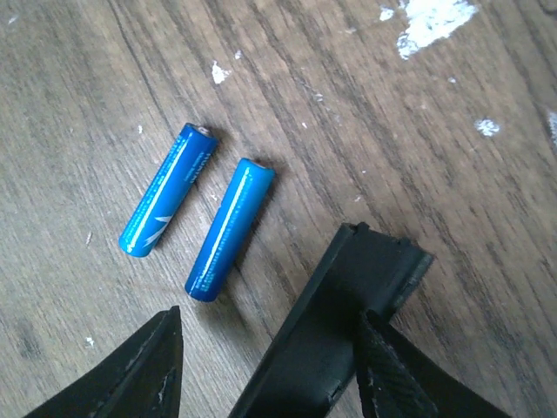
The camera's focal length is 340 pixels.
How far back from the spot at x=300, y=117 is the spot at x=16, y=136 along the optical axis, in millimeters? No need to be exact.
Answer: 21 mm
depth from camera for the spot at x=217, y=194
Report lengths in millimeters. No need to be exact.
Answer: 103 mm
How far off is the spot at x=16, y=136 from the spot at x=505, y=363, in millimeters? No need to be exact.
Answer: 168 mm
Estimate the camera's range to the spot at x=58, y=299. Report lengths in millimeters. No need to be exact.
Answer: 121 mm
